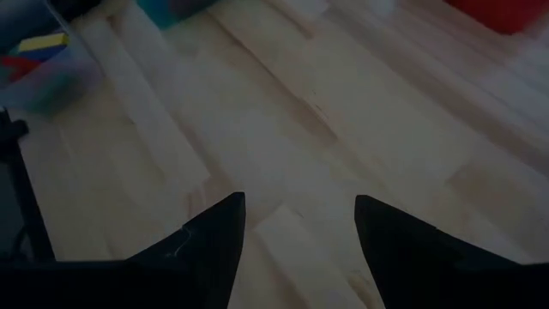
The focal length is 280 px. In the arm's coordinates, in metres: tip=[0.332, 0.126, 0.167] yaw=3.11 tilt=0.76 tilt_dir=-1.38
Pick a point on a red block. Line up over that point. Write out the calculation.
Red block: pixel (506, 15)
Spot straight below the gripper: (324, 242)
Offset right in the image: about 0.221 m
Offset up in the image: about 0.246 m
Image right, in the arm's axes = (cos(yaw), sin(yaw)) = (cos(3.11), sin(3.11)) = (-1.000, 0.032)
Image up, in the arm's axes = (-sin(yaw), cos(yaw)) = (-0.032, -1.000)
Move = offset right * image right + offset up * image up = 0.221 * (-1.000, 0.032) + 0.246 * (-0.032, -1.000) = (-0.229, -0.239) m
Target = tip + move = (0.332, 0.126) + (-0.229, -0.239) = (0.103, -0.113) m
Distance to move = sqrt((-0.229)^2 + (-0.239)^2) = 0.331 m
Lined up to begin with (within 0.02 m)? 0.331 >= 0.02, so no
